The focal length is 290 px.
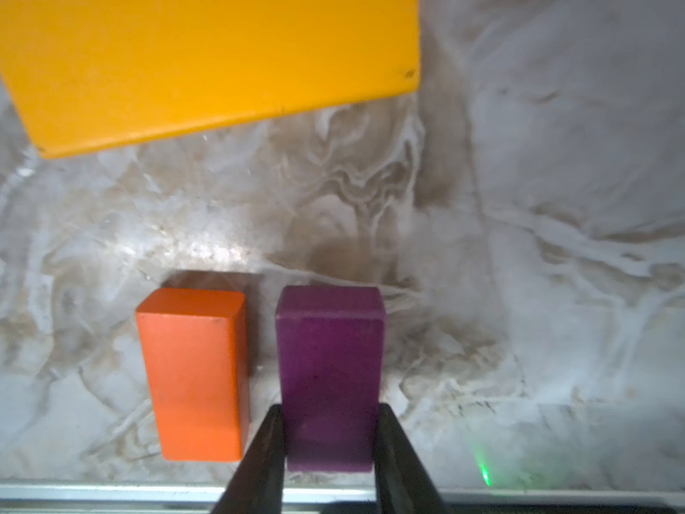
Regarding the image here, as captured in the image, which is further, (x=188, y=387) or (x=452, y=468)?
(x=452, y=468)

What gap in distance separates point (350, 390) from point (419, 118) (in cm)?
7.4

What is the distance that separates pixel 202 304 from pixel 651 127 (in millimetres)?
144

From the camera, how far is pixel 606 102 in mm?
85

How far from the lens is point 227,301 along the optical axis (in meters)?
0.090

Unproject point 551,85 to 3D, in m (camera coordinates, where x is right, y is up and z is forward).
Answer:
(0.058, 0.045, 0.082)

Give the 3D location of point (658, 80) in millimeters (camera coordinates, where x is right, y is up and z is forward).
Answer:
(89, 46, 85)

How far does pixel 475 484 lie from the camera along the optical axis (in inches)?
5.74

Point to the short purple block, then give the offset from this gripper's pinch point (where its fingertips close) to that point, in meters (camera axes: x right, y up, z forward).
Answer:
[330,347], offset (0.000, 0.028, -0.019)

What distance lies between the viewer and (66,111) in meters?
0.061

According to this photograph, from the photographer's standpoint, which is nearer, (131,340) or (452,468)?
(131,340)

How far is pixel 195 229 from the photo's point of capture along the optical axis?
0.088 metres

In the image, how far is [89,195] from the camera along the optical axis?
82mm

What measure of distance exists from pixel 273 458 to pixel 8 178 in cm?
10.4

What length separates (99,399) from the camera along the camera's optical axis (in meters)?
0.109

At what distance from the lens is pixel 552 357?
0.392 feet

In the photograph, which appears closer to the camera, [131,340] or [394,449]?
[394,449]

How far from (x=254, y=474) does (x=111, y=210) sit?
80 mm
